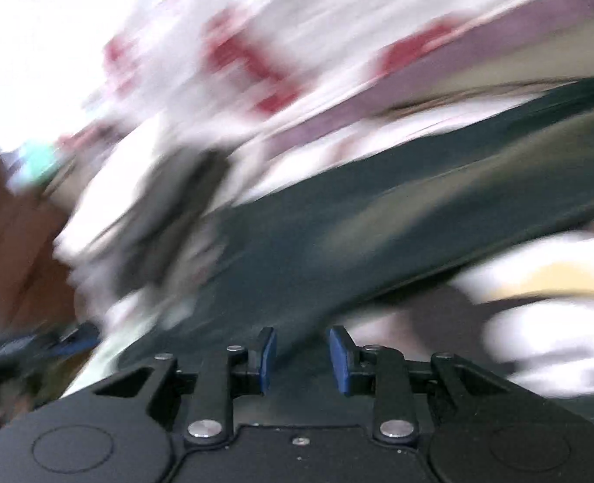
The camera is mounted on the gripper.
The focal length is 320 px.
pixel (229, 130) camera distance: 750 millimeters
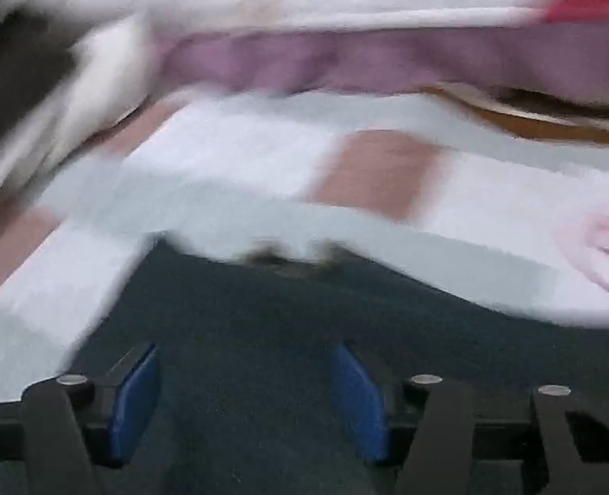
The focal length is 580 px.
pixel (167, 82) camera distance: 432 millimeters
